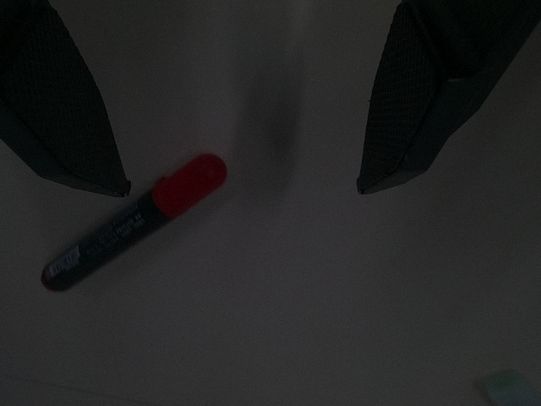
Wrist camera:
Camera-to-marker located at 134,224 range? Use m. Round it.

In this image, the depth of the marker located at 134,224 is roughly 0.14 m.

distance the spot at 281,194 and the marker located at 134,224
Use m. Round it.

The estimated distance from the marker located at 134,224 to the spot at 281,194 is 0.07 m.

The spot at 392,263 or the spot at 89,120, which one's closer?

In this photo, of the spot at 89,120 and the spot at 392,263, the one closer to the camera is the spot at 89,120.

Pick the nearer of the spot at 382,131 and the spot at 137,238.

Depth-wise, of the spot at 382,131 and the spot at 137,238, the nearer is the spot at 382,131.

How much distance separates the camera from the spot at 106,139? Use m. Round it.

Looking through the camera, the spot at 106,139 is about 0.09 m away.

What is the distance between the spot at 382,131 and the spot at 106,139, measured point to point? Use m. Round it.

The distance from the spot at 382,131 to the spot at 106,139 is 0.07 m.

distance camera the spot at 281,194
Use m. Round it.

The estimated depth of the spot at 281,194 from the camera is 0.15 m.

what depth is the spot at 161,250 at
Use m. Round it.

The distance from the camera to the spot at 161,250 comes out to 0.17 m.

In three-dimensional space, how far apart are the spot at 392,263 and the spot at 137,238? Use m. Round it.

The segment joining the spot at 392,263 and the spot at 137,238 has a length of 0.12 m.

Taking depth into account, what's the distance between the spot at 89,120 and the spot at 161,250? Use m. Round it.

Taking depth into account, the spot at 89,120 and the spot at 161,250 are 0.10 m apart.

